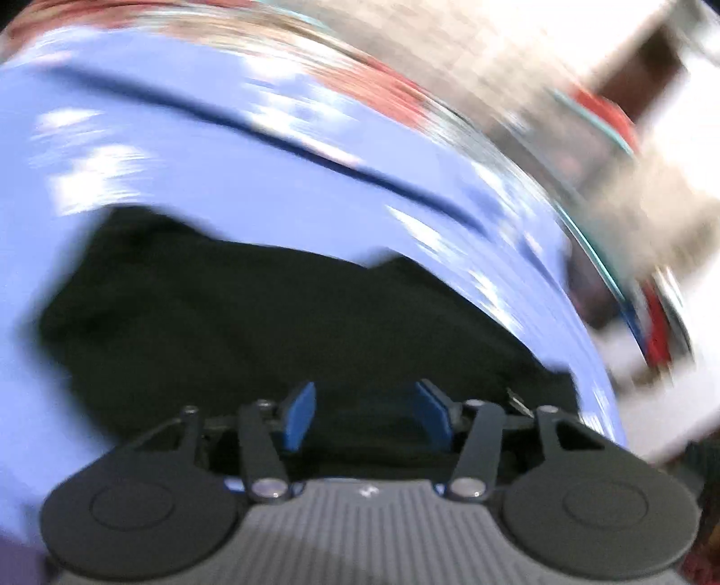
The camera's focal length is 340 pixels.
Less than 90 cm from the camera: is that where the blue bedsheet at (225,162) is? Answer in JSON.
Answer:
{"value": true}
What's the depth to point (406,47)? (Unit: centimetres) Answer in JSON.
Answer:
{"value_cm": 100.8}
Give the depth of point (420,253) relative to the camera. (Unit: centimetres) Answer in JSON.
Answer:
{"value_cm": 50.0}
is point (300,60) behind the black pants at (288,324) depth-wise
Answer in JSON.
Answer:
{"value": true}
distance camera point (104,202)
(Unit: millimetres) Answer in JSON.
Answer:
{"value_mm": 233}
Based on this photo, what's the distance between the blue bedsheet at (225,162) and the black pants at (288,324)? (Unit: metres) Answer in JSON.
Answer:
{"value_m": 0.268}
